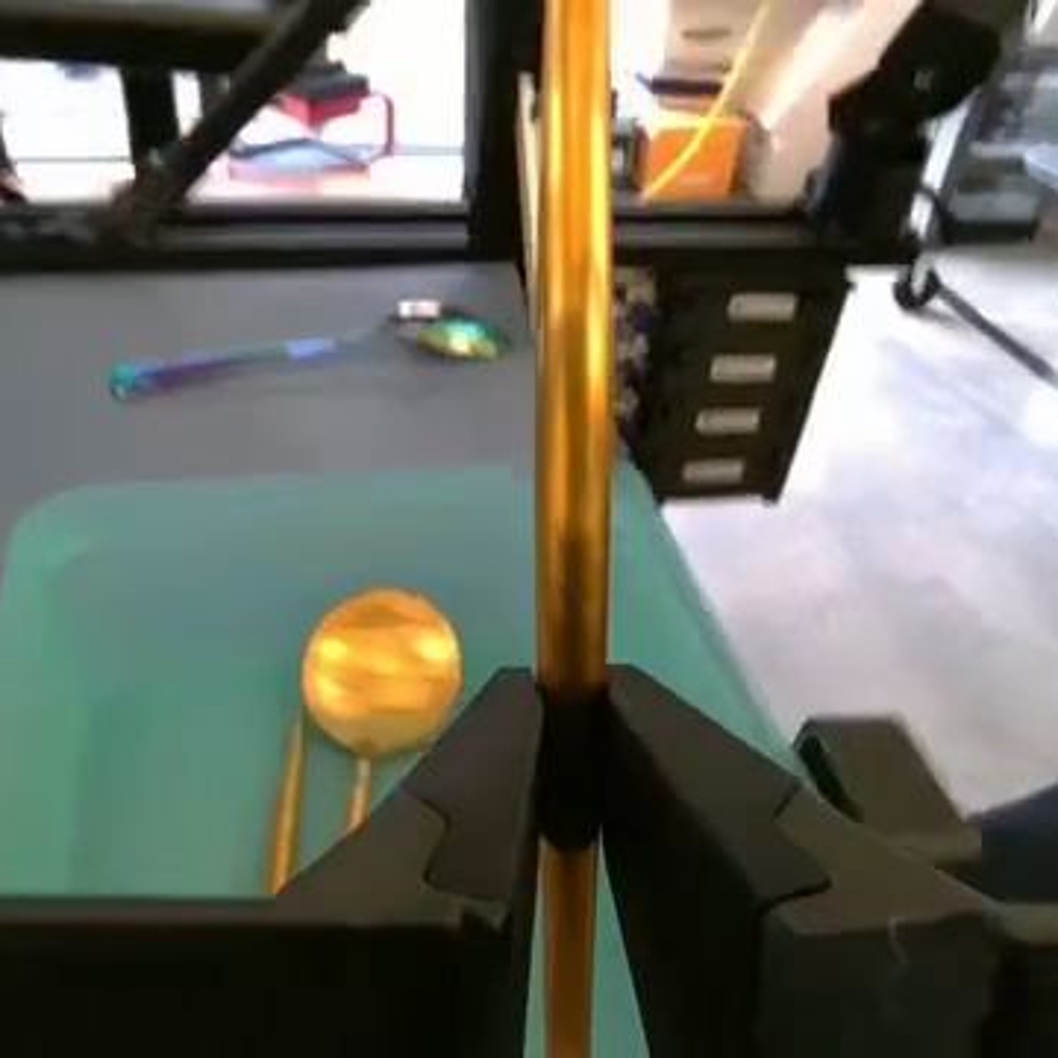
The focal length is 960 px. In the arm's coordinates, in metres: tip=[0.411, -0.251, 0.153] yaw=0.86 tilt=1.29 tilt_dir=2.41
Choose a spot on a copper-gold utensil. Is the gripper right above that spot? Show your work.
Copper-gold utensil: at (574, 354)
Spot straight below the gripper: (560, 705)
Gap right in the image ≈ -0.004 m
Gap up in the image ≈ 0.009 m
Image right, in the arm's axes = (cos(yaw), sin(yaw)) = (cos(0.86), sin(0.86)) = (0.652, 0.758)
Image up, in the arm's axes = (-sin(yaw), cos(yaw)) = (-0.758, 0.652)
Move = gap right × image right + gap up × image up = -0.004 × (0.652, 0.758) + 0.009 × (-0.758, 0.652) = (-0.009, 0.003) m
Goal = tip + move = (0.411, -0.251) + (-0.009, 0.003) = (0.402, -0.248) m
Length of the move = √((-0.009)² + 0.003²) = 0.009 m
Lined up (within 0.02 m)? 0.009 < 0.02, so yes
